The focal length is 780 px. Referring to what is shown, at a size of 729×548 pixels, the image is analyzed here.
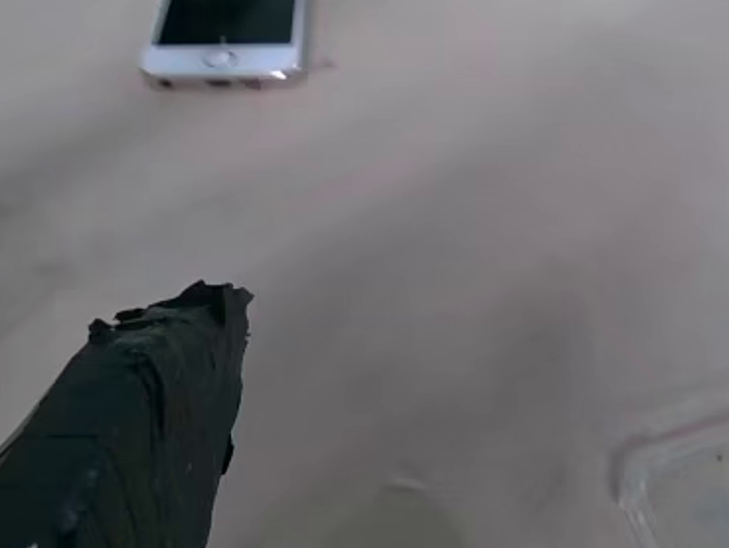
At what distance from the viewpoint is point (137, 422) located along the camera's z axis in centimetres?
6.9

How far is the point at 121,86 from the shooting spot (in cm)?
26.8

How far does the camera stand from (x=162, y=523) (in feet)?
0.244

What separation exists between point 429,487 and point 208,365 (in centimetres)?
9.7

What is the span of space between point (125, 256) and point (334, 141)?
0.071 m

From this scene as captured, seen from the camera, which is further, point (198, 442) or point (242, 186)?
point (242, 186)

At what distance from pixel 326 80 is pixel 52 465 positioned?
214 millimetres

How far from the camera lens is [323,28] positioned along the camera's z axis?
0.279 metres

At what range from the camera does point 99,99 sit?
26.4 cm

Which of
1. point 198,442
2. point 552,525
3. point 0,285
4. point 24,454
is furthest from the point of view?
point 0,285

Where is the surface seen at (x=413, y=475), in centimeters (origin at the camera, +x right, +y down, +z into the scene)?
(1.1, 4.5, 17.3)

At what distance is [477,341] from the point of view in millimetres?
193

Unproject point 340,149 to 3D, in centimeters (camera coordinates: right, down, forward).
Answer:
(-0.7, -3.8, 24.0)

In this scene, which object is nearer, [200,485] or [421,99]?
[200,485]

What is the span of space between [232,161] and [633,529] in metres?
0.154

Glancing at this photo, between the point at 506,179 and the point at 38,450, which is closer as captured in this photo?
the point at 38,450

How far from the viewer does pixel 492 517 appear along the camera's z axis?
0.167 meters

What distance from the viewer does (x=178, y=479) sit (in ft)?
0.258

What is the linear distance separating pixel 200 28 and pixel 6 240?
0.105 m

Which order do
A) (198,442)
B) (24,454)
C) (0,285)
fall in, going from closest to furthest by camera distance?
(24,454) < (198,442) < (0,285)

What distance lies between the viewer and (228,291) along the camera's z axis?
0.332 feet

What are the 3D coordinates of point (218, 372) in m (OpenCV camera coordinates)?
(-0.017, 0.011, 0.093)

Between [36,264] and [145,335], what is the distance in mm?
153
